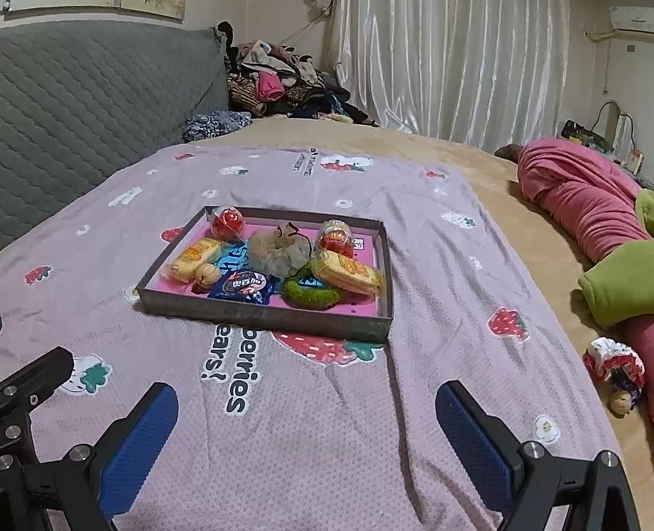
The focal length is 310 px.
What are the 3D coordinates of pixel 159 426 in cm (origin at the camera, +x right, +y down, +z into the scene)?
(-5.7, 5.5, 8.6)

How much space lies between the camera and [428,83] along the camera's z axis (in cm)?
216.1

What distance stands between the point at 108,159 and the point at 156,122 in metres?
0.313

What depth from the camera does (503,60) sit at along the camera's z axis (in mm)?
1974

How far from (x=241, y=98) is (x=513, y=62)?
7.654 feet

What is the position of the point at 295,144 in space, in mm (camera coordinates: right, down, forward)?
(-108, -439, 1068)

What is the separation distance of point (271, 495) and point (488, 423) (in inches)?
6.90

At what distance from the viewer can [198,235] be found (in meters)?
0.483

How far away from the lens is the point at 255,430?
0.224 m

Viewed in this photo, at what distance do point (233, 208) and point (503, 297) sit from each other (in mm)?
445

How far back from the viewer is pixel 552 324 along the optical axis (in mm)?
367

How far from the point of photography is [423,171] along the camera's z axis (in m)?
0.852

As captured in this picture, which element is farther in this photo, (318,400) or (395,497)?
(318,400)

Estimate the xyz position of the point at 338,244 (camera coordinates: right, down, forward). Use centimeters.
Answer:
(1.6, -2.8, 42.0)

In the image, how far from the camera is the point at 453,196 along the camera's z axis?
712mm

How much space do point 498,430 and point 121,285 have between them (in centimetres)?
44.3

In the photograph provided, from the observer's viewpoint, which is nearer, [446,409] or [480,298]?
[446,409]

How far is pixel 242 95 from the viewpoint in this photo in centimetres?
158.7

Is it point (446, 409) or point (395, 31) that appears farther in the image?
point (395, 31)

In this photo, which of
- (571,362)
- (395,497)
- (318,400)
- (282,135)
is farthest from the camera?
(282,135)

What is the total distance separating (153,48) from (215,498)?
142.2 cm

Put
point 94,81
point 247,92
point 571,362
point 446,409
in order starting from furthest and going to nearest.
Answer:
point 247,92 → point 94,81 → point 571,362 → point 446,409

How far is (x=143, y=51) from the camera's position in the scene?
0.837m
